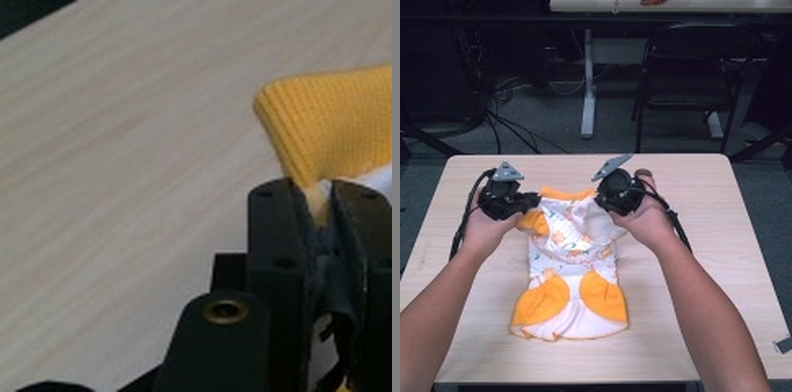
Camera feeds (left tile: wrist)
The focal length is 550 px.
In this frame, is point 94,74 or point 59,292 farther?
point 94,74

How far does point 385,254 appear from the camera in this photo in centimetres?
7.7

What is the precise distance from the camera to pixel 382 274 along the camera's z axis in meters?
0.073

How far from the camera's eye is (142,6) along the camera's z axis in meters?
0.360

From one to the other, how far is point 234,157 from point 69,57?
0.419 feet

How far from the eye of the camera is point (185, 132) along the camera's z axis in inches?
11.62

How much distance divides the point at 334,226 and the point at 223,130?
19.9 cm

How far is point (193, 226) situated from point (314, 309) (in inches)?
7.02

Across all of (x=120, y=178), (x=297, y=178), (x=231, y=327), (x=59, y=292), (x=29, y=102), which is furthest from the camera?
(x=29, y=102)

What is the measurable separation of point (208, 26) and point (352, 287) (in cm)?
28.6

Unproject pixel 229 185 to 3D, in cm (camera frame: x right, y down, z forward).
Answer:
(1.7, -0.5, 27.2)

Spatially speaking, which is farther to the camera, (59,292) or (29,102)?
(29,102)

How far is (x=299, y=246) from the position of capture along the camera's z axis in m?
0.082

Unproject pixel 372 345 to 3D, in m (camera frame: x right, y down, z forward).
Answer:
(0.025, 0.021, 0.075)

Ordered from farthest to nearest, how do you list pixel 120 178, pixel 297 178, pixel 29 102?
pixel 29 102 > pixel 120 178 > pixel 297 178

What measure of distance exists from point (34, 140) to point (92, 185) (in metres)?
0.048

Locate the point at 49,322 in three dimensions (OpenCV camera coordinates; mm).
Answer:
(-62, 54, 245)

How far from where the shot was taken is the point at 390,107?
0.106 m

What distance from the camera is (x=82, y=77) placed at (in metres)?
0.329

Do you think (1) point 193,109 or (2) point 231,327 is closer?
(2) point 231,327

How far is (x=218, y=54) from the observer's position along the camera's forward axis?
0.325 metres

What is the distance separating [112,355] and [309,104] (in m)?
0.163

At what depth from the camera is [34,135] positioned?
307mm
